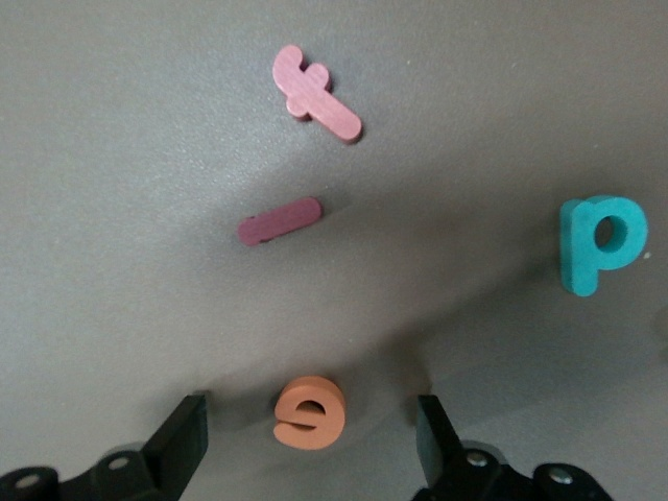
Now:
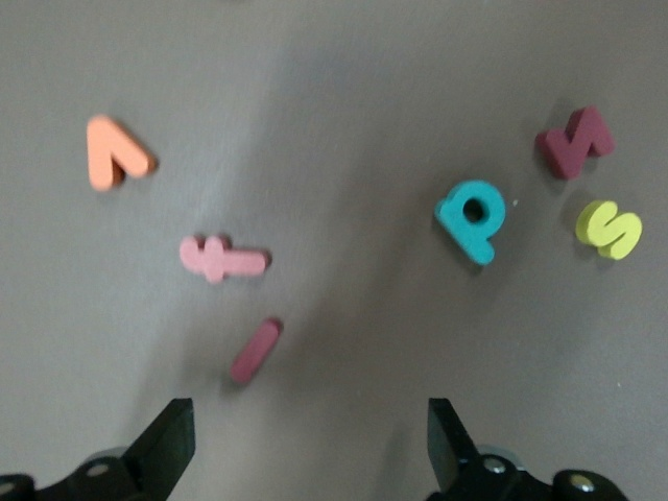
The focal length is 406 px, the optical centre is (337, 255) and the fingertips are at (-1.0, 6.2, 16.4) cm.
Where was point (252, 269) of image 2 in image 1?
[337, 131]
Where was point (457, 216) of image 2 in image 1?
[587, 226]
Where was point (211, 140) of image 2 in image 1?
out of view
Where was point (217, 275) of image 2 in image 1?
[298, 111]
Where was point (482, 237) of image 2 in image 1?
[596, 265]
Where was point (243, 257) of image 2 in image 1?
[340, 110]
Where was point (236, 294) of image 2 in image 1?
[300, 148]
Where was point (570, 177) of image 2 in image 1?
out of view
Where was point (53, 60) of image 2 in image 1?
out of view
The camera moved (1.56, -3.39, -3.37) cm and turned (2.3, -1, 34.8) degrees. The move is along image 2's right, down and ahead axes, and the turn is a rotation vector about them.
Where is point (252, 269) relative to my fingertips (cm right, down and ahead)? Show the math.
Same point in image 1: (337, 131)
Lens distortion: small
With the camera's turn undone = (337, 131) rotated by (-2.3, 1, -34.8) degrees = (278, 168)
Parallax in y = 168 − 269 = -101 px
Pixels from centre = 168 − 255 = -87 px
Depth = (focal length × move down − pixels from centre × move ahead) / parallax = (406 × (-3.39) − (-87) × (-3.37)) / (-101) = (-1376.34 − 293.19) / (-101) = -1669.53 / (-101) = 16.5 cm
Right of the camera = (x − centre x) × depth / focal length = (252 − 337) × 16.5 / 406 = -3.5 cm
Down from the camera = (y − centre y) × depth / focal length = (269 − 255) × 16.5 / 406 = 0.6 cm
Offset = (right, down, depth) − fingertips = (-3.5, 0.6, 16.5) − (-1.0, 6.2, 16.4) = (-2.5, -5.6, 0.1) cm
Would the fingertips close on that exact spot? no
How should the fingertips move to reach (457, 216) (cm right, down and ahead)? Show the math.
Same point in image 1: (587, 226)
Lens distortion: small
With the camera's turn undone = (587, 226) rotated by (-2.3, 1, -34.8) degrees = (537, 102)
Parallax in y = 102 − 216 = -114 px
Pixels from centre = 102 − 255 = -153 px
Depth = (focal length × move down − pixels from centre × move ahead) / parallax = (406 × (-3.39) − (-153) × (-3.37)) / (-114) = (-1376.34 − 515.61) / (-114) = -1891.95 / (-114) = 16.6 cm
Right of the camera = (x − centre x) × depth / focal length = (457 − 337) × 16.6 / 406 = 4.9 cm
Down from the camera = (y − centre y) × depth / focal length = (216 − 255) × 16.6 / 406 = -1.6 cm
Offset = (right, down, depth) − fingertips = (4.9, -1.6, 16.6) − (-1.0, 6.2, 16.4) = (5.9, -7.8, 0.2) cm
Would the fingertips close on that exact spot? no
